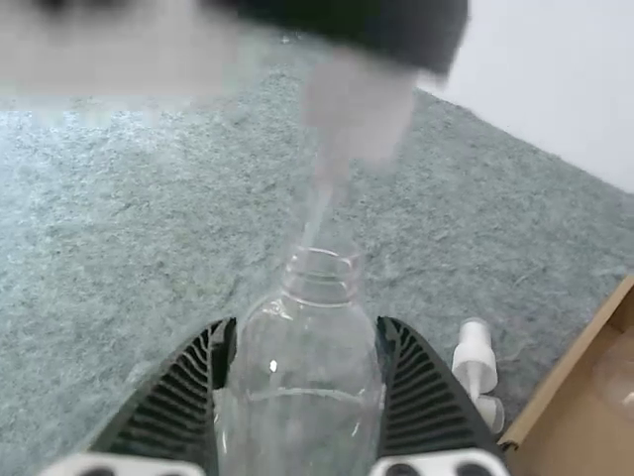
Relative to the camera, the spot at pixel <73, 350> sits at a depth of 9.5 in.
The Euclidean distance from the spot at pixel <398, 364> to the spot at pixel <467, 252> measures 9.2 in.
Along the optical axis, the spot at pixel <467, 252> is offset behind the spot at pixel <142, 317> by 2.5 in.
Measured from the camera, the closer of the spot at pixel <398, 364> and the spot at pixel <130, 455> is the spot at pixel <130, 455>.
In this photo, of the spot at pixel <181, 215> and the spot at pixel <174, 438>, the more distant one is the spot at pixel <181, 215>.
